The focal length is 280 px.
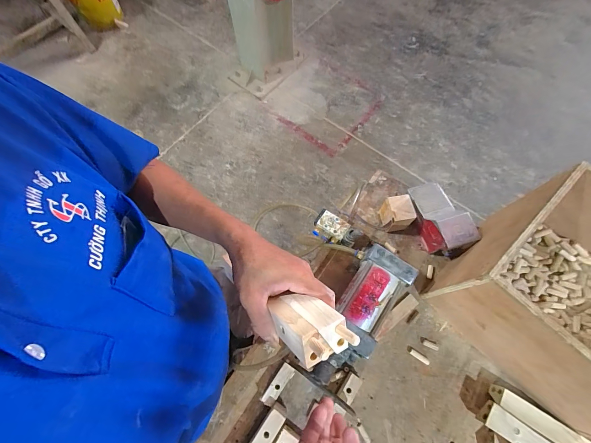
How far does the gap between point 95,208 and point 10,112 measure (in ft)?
0.286

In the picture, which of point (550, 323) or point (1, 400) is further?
point (550, 323)

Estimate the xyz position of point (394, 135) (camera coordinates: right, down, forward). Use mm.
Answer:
(598, -520, 1719)

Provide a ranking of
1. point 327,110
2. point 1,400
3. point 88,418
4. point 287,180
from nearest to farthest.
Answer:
point 1,400, point 88,418, point 287,180, point 327,110

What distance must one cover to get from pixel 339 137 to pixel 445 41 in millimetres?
1077

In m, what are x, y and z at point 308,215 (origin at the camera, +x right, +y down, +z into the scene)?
(0.072, -0.033, 1.508)

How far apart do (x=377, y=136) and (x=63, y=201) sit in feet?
5.652

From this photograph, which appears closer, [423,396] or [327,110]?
[423,396]

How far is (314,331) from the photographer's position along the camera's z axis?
27.8 cm

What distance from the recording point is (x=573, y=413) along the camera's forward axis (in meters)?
0.450

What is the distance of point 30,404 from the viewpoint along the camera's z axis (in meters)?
0.166

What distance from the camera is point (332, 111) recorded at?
1.772 m

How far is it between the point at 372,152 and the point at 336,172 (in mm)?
263

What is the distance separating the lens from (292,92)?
1.830 meters

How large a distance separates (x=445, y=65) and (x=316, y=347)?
2.197 metres

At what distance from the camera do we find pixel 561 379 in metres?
0.411

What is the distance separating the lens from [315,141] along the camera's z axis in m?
1.690

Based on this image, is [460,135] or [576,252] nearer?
[576,252]

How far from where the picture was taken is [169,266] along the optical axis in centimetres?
33.4

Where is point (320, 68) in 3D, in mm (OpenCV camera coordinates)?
(168, -1029, 1907)

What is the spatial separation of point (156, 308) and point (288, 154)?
1463mm

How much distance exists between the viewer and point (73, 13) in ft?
6.308

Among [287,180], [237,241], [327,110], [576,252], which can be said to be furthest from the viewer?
[327,110]
